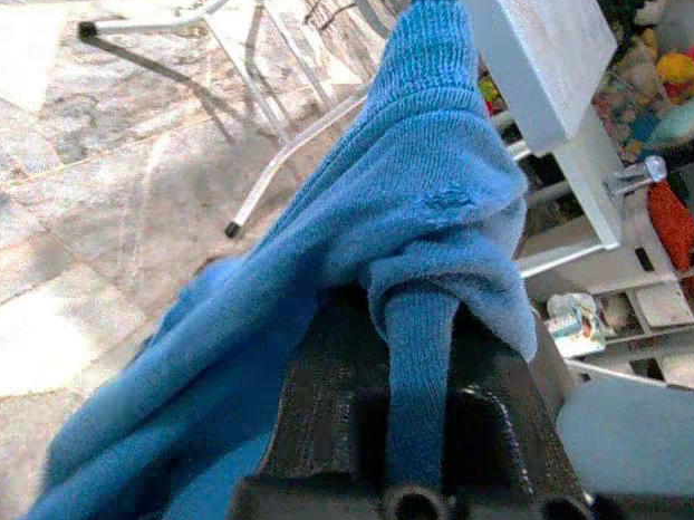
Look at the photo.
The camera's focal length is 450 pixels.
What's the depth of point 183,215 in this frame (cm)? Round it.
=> Somewhere near 94 cm.
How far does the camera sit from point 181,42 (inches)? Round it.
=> About 42 in from the camera.
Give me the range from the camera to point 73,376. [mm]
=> Roughly 734 mm from the viewpoint.
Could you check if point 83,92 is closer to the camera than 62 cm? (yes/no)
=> No
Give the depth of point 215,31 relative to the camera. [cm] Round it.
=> About 98 cm from the camera.
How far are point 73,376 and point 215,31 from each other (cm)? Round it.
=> roughly 75 cm
